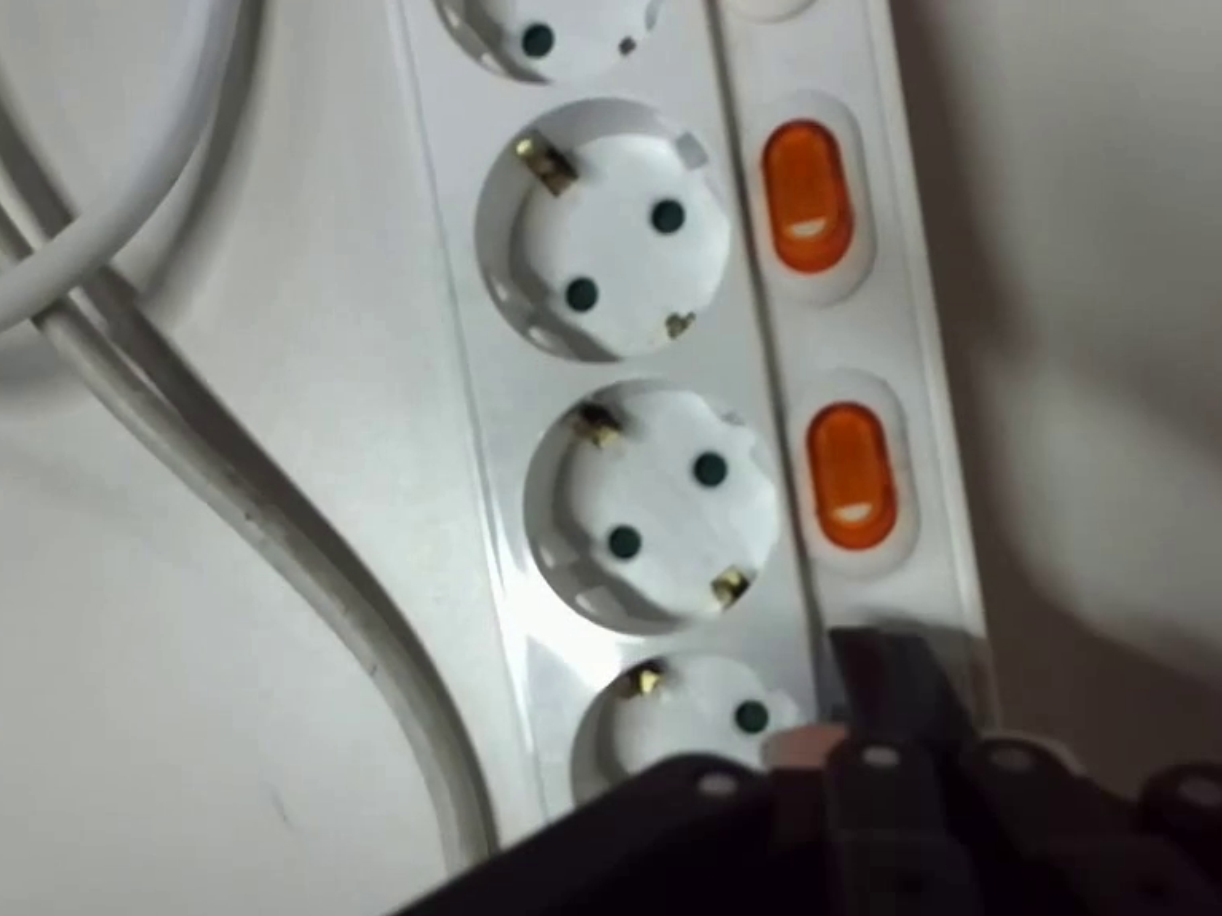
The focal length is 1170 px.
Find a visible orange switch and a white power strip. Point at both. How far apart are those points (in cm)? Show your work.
Visible orange switch: at (811, 209), depth ≈ 17.6 cm
White power strip: at (669, 153), depth ≈ 18.7 cm
Offset across the image ≈ 2.5 cm
Depth offset = 18.7 − 17.6 = 1.1 cm
Straight-line distance = √(offset across the image² + depth offset²) = √(2.5² + 1.1²) = 2.7 cm
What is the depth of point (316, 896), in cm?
23.6
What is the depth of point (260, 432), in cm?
23.0
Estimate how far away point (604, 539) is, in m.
0.195
